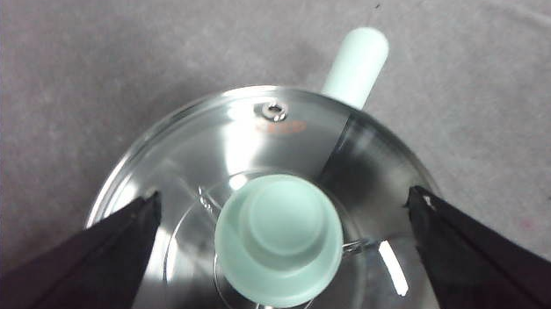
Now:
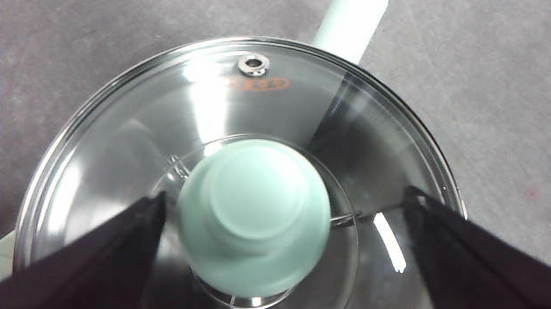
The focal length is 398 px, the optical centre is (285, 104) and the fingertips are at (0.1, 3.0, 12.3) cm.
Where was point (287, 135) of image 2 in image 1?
[301, 170]
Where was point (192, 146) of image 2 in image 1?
[219, 178]
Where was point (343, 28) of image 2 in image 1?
[349, 76]
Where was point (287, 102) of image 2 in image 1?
[303, 141]
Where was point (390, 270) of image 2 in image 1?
[393, 288]
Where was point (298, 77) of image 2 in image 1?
[312, 120]
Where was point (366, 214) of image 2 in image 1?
[371, 242]
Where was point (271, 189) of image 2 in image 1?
[297, 215]
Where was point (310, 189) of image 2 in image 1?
[328, 215]
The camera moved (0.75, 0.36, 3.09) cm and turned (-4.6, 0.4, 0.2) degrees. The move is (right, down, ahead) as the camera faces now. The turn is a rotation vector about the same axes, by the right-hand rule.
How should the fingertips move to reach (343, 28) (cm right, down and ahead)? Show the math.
Same point in image 1: (349, 76)
Lens distortion: small
Corrected for the turn = (349, 76) rotated by (4.6, -0.4, -0.2) degrees = (347, 43)
Shift in y = 43 - 28 = 15 px
Pixels from centre = 43 - 104 = -61 px
Depth = (focal length * move down - pixels from centre * move ahead) / shift = (398 * 0.36 - (-61) * 3.09) / 15 = (143.28 - (-188.49)) / 15 = 331.77 / 15 = 22.1 cm
Right of the camera = (x - centre x) * depth / focal length = (343 - 285) * 22.1 / 398 = 3.2 cm
Down from the camera = (y - centre y) * depth / focal length = (28 - 104) * 22.1 / 398 = -4.2 cm
Offset = (right, down, depth) - fingertips = (3.2, -4.2, 22.1) - (0.1, 3.0, 12.3) = (3.1, -7.2, 9.8) cm
Between the fingers? no
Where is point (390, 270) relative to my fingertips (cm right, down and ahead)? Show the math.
Same point in image 1: (393, 288)
Lens distortion: small
Corrected for the turn = (393, 288) rotated by (4.6, -0.4, -0.2) degrees = (387, 250)
Shift in y = 250 - 270 = -20 px
Pixels from centre = 250 - 104 = 146 px
Depth = (focal length * move down - pixels from centre * move ahead) / shift = (398 * 0.36 - 146 * 3.09) / (-20) = (143.28 - 451.14) / (-20) = -307.86 / (-20) = 15.4 cm
Right of the camera = (x - centre x) * depth / focal length = (390 - 285) * 15.4 / 398 = 4.1 cm
Down from the camera = (y - centre y) * depth / focal length = (270 - 104) * 15.4 / 398 = 6.4 cm
Offset = (right, down, depth) - fingertips = (4.1, 6.4, 15.4) - (0.1, 3.0, 12.3) = (4.0, 3.4, 3.1) cm
Between the fingers? no
